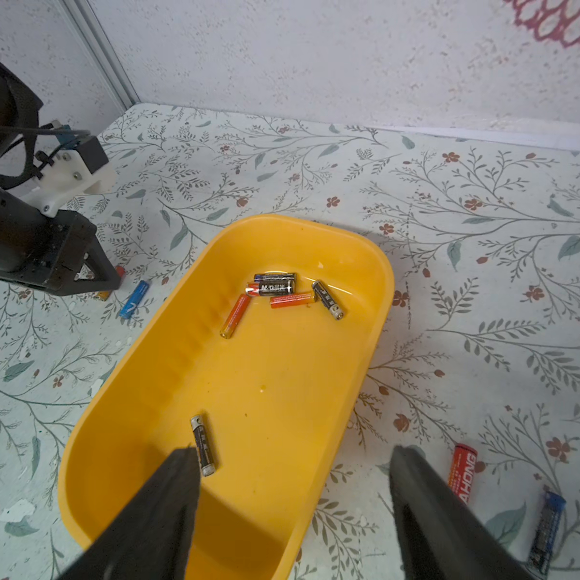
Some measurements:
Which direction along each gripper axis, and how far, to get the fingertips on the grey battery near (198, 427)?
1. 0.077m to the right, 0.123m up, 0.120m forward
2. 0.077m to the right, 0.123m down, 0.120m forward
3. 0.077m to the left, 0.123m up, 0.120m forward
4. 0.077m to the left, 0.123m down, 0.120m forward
4
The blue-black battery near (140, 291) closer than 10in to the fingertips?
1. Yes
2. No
2
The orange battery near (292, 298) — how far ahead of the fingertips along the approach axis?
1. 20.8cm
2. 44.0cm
1
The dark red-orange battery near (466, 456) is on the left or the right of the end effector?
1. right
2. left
1
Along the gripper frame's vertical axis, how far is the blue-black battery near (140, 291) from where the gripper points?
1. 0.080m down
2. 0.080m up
1
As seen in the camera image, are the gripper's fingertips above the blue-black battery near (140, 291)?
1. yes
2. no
2
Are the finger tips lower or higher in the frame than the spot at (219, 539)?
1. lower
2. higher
2
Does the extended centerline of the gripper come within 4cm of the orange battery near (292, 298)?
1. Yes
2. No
2
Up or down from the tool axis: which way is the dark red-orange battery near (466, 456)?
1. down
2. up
1
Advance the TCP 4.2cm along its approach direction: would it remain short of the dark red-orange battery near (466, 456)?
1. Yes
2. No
1
